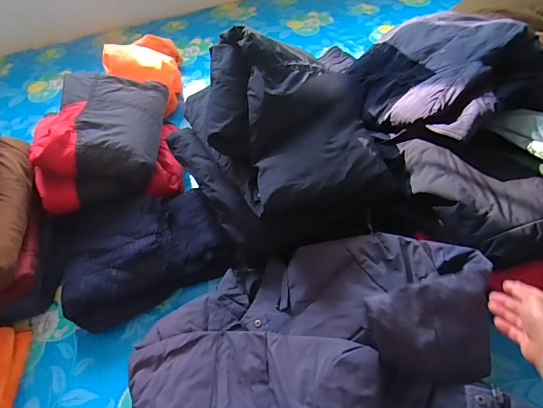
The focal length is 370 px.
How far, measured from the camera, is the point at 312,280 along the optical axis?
0.682 m

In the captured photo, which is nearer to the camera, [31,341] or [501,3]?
[31,341]

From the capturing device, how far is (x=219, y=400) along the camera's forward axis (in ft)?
2.033

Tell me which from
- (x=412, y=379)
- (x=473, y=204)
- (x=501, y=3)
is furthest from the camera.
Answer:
(x=501, y=3)

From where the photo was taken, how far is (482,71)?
711mm

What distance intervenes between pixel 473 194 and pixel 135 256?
0.652 metres

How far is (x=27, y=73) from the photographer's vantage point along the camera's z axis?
1.388m

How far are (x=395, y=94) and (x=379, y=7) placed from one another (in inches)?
34.78

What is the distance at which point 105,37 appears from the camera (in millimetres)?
1539

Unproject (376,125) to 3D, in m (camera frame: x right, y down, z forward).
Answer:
(0.245, -0.184, 0.875)

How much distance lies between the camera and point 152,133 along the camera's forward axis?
0.910 meters

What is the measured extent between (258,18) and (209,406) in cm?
141.6

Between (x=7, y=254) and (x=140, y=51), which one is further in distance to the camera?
(x=140, y=51)

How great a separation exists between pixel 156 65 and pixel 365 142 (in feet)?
2.328

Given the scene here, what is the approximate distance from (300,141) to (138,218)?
382 millimetres

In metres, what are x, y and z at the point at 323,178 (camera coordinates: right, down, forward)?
(0.095, -0.046, 0.677)

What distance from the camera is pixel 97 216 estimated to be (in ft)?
2.735

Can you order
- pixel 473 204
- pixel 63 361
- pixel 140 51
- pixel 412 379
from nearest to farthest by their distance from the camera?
pixel 412 379
pixel 473 204
pixel 63 361
pixel 140 51

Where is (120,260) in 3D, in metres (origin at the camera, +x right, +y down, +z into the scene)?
(-0.302, 0.114, 0.749)

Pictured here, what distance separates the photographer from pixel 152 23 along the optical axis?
156.6 cm

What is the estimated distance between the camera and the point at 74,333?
0.766 m

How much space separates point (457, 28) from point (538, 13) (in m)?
0.301

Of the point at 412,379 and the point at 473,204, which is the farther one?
the point at 473,204
